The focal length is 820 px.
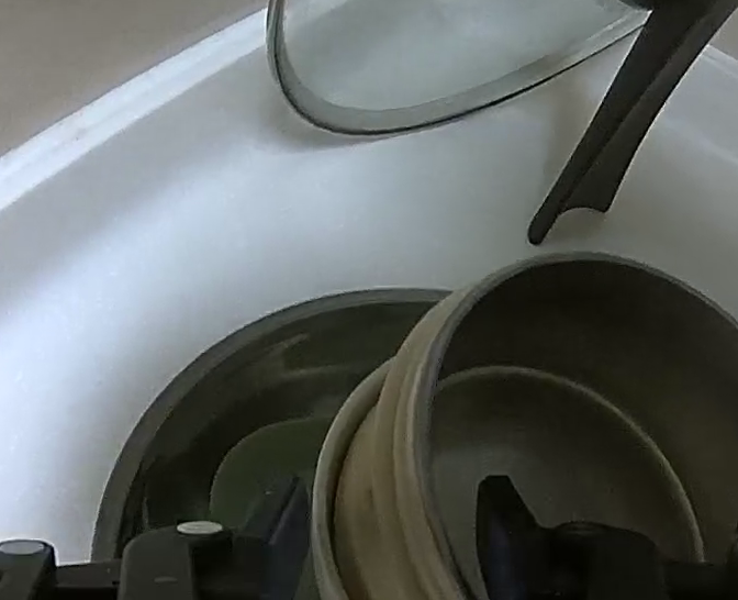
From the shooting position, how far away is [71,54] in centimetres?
24.8

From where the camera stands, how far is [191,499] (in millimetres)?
222

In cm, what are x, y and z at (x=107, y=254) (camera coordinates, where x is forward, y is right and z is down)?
(30.1, -10.0, -1.7)

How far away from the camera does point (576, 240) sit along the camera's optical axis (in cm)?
38.2

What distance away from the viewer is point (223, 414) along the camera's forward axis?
0.236 m

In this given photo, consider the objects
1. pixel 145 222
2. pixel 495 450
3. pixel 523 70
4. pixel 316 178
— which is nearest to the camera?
pixel 495 450

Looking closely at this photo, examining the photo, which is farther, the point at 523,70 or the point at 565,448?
the point at 523,70

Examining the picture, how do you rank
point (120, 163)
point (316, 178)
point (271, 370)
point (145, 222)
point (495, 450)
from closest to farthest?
point (495, 450) → point (271, 370) → point (120, 163) → point (145, 222) → point (316, 178)

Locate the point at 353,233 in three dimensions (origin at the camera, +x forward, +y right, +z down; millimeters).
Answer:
(349, -7, -28)

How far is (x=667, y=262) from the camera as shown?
15.27 inches

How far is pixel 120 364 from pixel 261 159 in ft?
0.433

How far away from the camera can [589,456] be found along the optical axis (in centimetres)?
19.4

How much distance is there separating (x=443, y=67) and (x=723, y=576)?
0.389 meters

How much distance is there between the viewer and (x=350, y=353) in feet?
0.851

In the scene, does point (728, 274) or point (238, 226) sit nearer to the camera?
point (238, 226)

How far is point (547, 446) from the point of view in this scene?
193 millimetres

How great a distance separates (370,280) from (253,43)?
0.113 meters

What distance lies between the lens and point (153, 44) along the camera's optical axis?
28.8cm

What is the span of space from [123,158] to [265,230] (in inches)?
2.92

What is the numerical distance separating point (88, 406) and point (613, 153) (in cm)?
24.1

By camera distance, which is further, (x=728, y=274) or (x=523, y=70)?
(x=523, y=70)

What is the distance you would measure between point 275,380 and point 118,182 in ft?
0.336

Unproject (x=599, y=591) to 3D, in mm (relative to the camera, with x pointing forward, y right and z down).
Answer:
(87, 26, 33)
